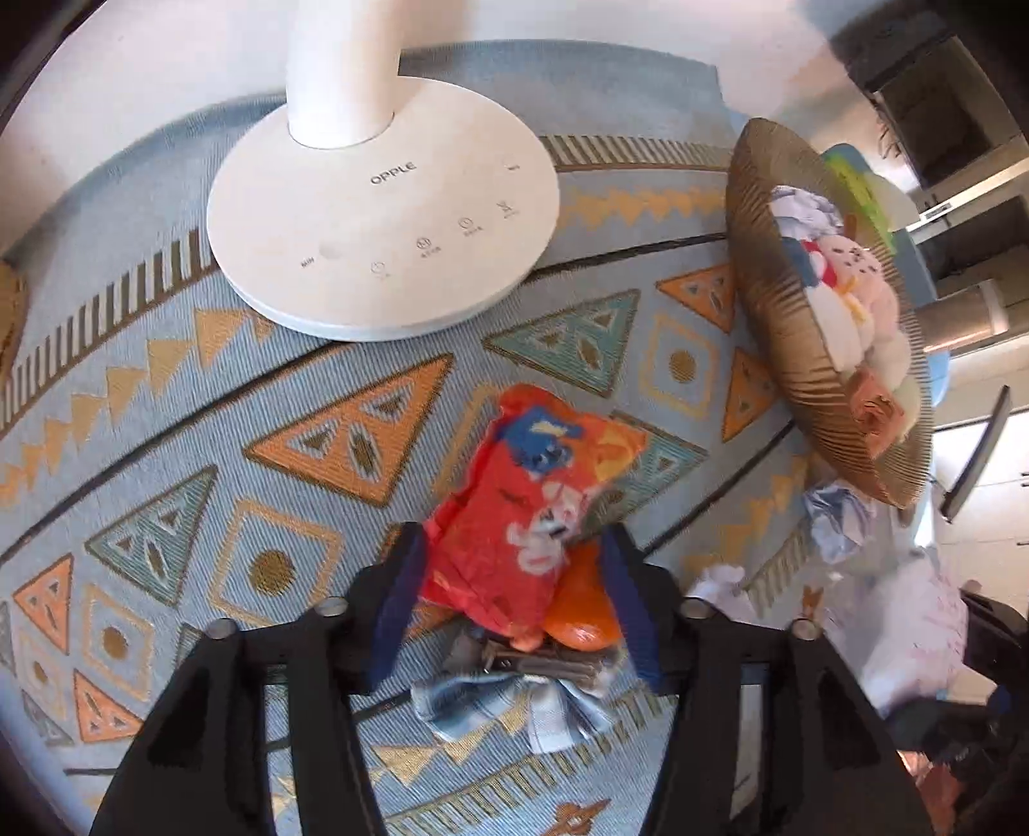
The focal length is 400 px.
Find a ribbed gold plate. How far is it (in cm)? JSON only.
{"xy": [770, 155], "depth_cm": 17.6}
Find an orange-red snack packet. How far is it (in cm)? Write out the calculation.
Position in the image: (545, 460)
Edges: (465, 614), (574, 410)
Span in pixels = sqrt((574 - 465)**2 + (614 - 410)**2) = 231 px
True span ~ 7.2 cm
Depth = focal length * true span / span in pixels = 400 * 7.2 / 231 = 12.5 cm
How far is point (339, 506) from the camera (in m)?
0.13
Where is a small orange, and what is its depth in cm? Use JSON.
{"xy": [580, 617], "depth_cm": 11.6}
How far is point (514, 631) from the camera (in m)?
0.11
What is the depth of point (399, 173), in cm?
13.4
